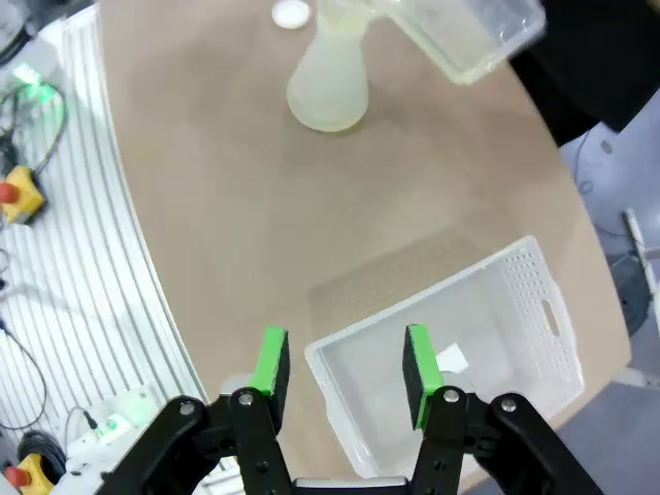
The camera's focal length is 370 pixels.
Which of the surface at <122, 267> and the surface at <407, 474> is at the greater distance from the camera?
The surface at <122, 267>.

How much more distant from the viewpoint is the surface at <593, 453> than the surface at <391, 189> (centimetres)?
67.4 centimeters.

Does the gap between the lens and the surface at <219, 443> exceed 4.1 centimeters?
Yes.

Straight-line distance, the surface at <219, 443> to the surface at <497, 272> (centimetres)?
44.0 centimeters.

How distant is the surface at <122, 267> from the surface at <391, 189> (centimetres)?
43.1 centimeters.

